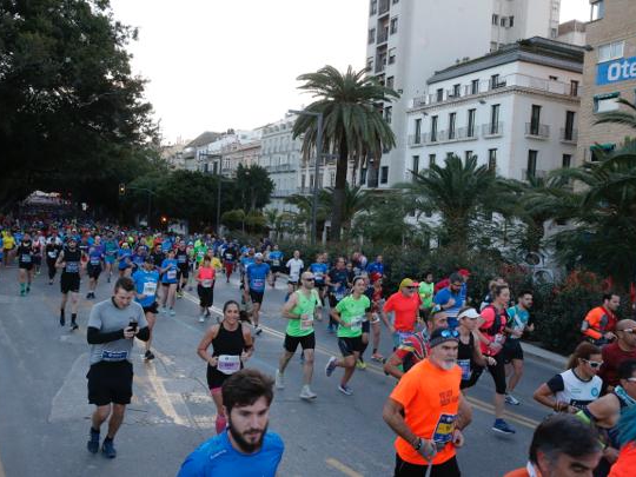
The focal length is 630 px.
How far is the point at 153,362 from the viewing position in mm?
10399

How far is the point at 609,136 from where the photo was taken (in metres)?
32.0

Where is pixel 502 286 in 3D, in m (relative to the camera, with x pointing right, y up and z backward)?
(2.38, -0.62, -8.22)

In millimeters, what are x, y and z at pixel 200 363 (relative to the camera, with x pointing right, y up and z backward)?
(-1961, -2089, -10537)

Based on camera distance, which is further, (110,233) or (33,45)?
(110,233)

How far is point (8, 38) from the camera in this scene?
86.1ft

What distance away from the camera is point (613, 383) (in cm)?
642

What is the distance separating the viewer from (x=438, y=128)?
48.8 metres

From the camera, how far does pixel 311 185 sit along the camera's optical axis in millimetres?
71873

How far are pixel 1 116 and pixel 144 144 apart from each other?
1133cm

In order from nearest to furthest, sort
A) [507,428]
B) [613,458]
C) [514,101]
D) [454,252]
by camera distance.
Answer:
[613,458] → [507,428] → [454,252] → [514,101]

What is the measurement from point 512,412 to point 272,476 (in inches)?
258

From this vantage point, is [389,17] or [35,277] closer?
[35,277]

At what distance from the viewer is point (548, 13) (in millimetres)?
58353

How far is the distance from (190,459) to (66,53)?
3036cm

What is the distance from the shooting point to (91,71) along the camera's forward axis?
30.4 m

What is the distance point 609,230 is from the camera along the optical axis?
16.9 m

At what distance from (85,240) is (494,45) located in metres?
48.4

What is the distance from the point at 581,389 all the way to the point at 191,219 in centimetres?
6965

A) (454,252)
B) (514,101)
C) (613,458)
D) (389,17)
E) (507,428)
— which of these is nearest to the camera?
(613,458)

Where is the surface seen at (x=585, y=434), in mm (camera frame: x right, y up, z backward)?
(1117, -815, -2653)

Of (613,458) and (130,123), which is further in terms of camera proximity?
(130,123)

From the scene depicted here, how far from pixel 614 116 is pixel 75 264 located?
1425 cm
